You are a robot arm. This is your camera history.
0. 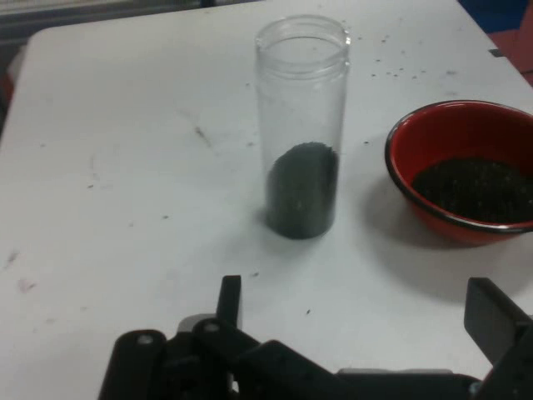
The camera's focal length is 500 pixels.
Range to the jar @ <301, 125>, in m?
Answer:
0.34 m.
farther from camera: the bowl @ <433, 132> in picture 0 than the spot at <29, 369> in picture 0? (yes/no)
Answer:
yes
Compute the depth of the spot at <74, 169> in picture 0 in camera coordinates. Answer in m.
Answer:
It's about 0.52 m away.
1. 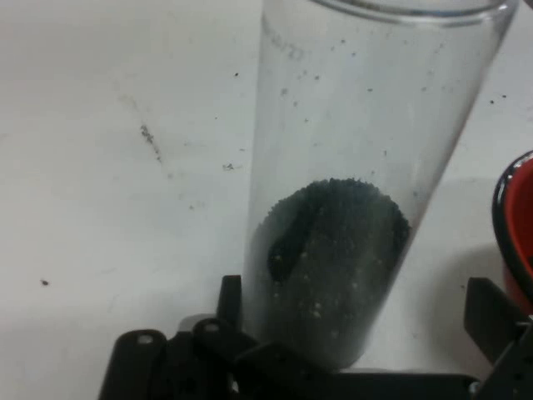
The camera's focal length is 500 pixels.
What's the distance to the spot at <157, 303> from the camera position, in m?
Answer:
0.24 m from the camera.
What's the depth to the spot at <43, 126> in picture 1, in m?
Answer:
Maybe 0.33 m.
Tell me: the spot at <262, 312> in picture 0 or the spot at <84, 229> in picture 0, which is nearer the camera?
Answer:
That's the spot at <262, 312> in picture 0.
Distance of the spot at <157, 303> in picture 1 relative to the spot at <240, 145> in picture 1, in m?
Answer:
Around 0.13 m, point to point.
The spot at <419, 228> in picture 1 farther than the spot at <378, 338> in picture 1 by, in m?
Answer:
Roughly 0.05 m.
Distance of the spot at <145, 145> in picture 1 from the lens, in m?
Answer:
Looks like 0.32 m.
